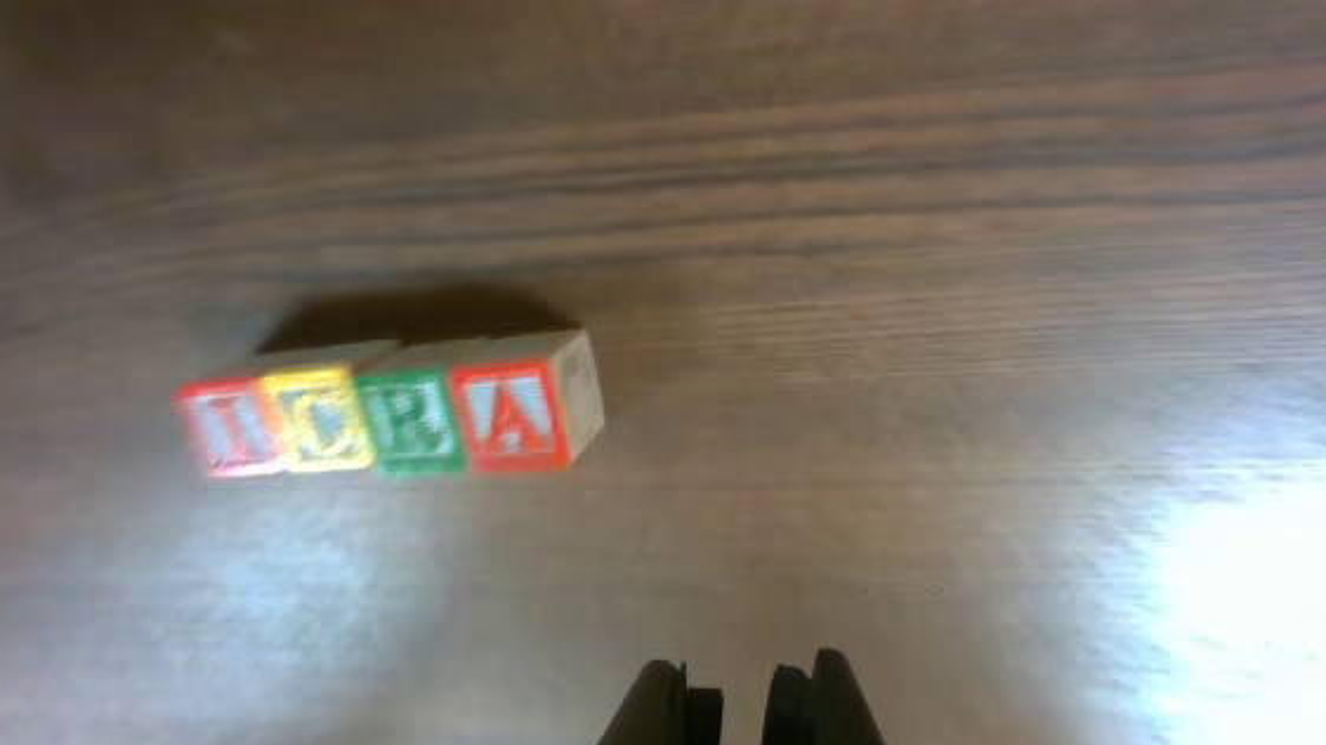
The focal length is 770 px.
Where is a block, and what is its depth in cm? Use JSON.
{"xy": [527, 399], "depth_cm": 20.2}
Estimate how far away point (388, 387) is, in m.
0.209
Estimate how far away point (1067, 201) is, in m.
0.186
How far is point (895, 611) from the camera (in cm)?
23.8
